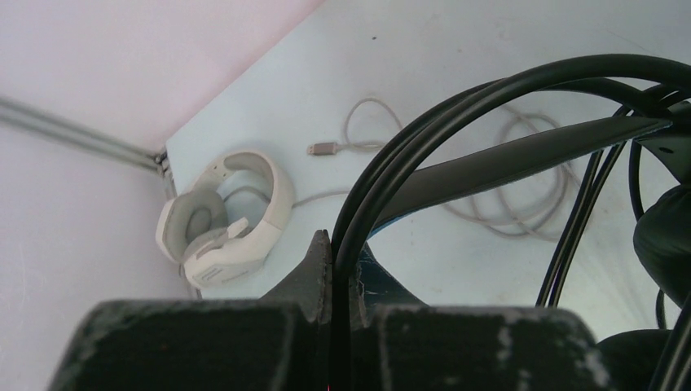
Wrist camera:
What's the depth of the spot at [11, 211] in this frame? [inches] roughly 18.5 in
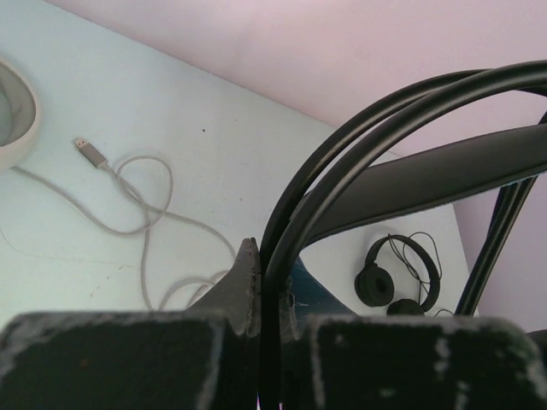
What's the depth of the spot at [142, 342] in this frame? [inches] roughly 1.3 in
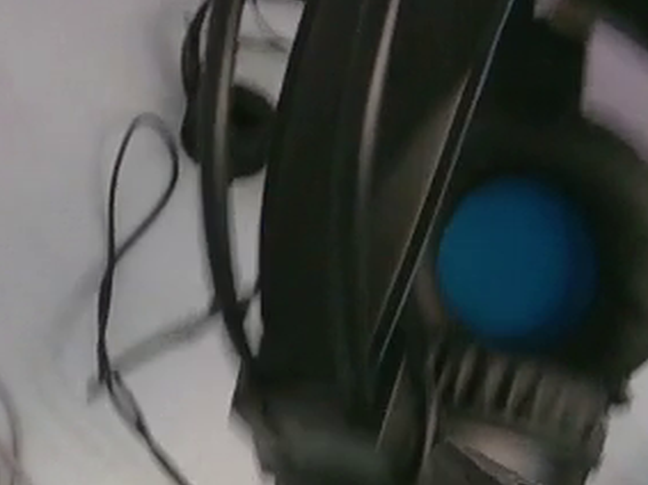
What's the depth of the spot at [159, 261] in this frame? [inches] roughly 24.3 in
